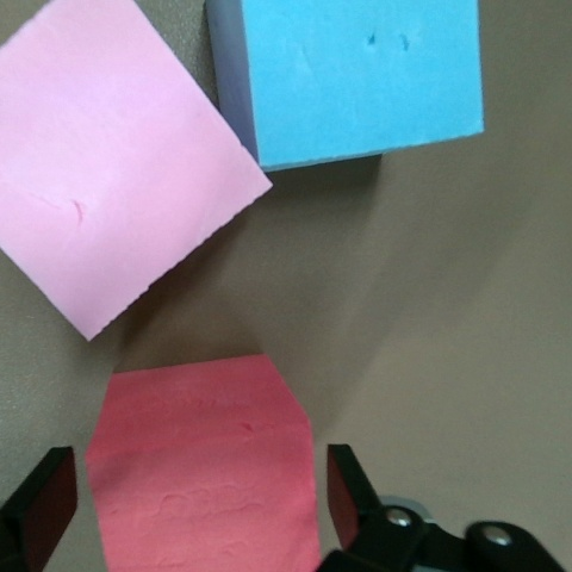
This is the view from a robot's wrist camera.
1. Which one, the red block at (205,464) or the pink block at (86,162), is farther from the gripper's fingertips? Return JSON.
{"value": "pink block"}
2. Determine if the red block at (205,464) sits right or left of the blue block at (348,73) in the picture. Return JSON.
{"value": "left"}
3. I need the image direction: is the blue block at (348,73) up or down from the red block at (205,464) in this shot? Return JSON.
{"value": "up"}
